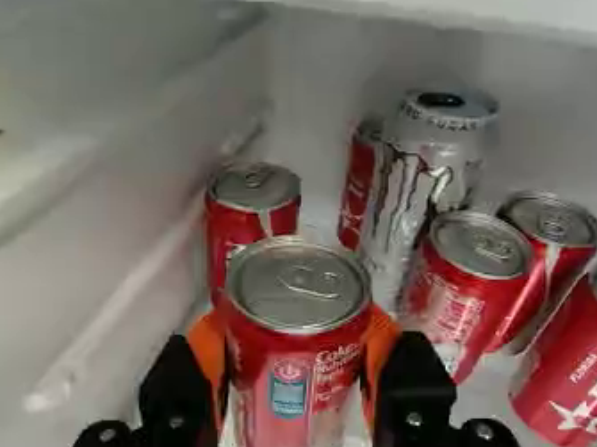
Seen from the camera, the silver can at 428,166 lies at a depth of 0.235 m.
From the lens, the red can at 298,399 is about 0.154 m away.
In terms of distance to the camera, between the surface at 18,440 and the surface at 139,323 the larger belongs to the surface at 139,323.
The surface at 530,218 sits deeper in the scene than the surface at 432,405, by 0.116 m.
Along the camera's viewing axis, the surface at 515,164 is 0.340 m out.
